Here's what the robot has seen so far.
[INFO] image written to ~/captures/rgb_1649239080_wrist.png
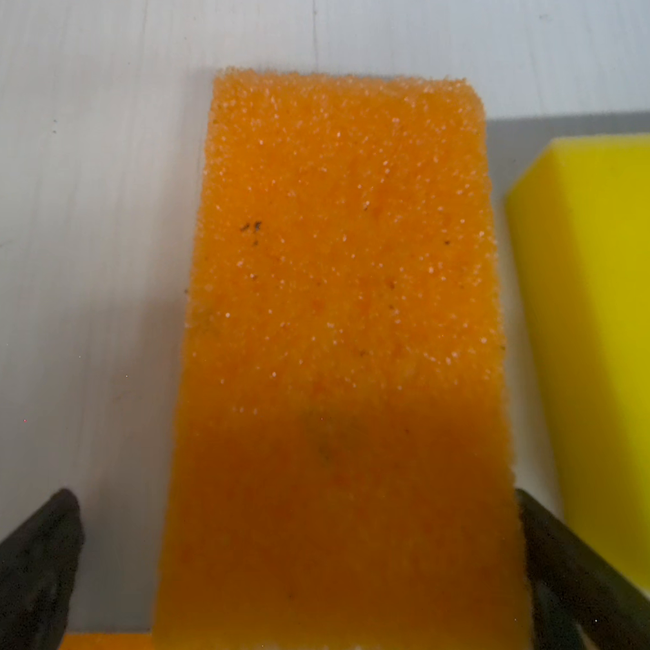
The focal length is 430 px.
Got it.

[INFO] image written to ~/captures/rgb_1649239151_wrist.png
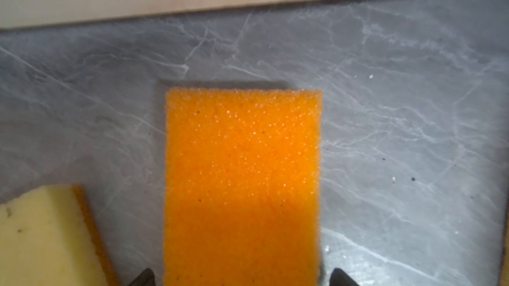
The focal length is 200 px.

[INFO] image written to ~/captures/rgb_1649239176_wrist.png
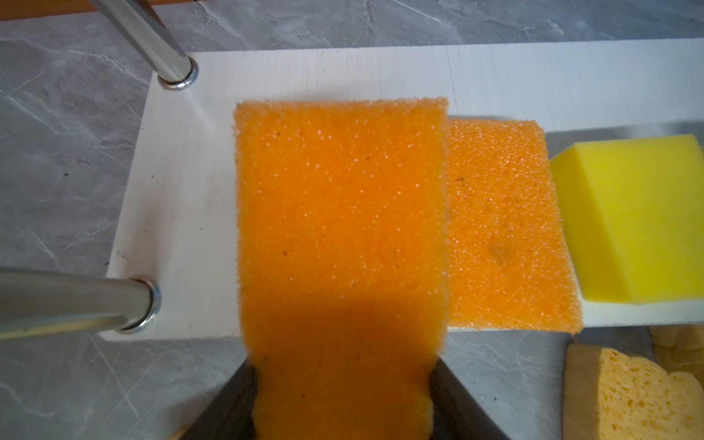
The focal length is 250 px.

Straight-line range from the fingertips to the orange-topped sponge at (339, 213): 53 millimeters.
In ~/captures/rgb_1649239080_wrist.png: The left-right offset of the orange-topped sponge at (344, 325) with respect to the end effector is 12 millimeters to the right.
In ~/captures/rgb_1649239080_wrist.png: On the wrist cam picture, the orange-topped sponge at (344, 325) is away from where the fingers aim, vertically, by 37 millimeters up.
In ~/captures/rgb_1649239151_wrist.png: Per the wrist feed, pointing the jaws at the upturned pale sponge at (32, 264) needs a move up.
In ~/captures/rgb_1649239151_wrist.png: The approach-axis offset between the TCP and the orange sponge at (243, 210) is 7 millimeters.
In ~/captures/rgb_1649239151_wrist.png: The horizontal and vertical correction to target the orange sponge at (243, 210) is 1 millimeter to the right and 35 millimeters up.
